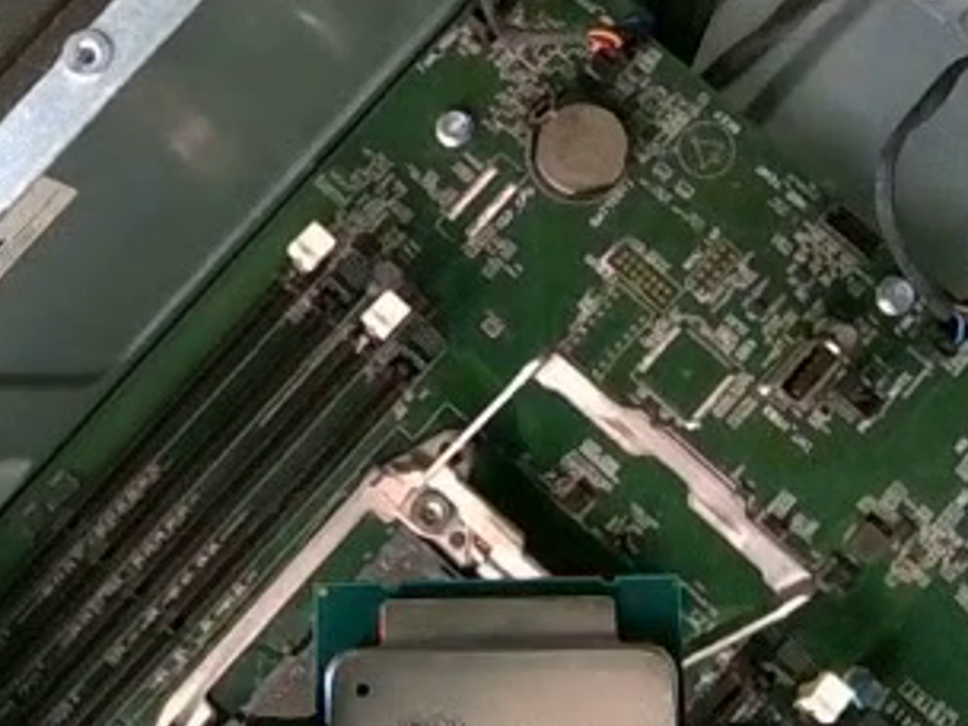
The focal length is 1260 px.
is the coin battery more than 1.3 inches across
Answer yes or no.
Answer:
No
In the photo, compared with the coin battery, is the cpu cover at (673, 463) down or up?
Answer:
Down
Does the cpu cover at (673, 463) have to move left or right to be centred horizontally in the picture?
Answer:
Left
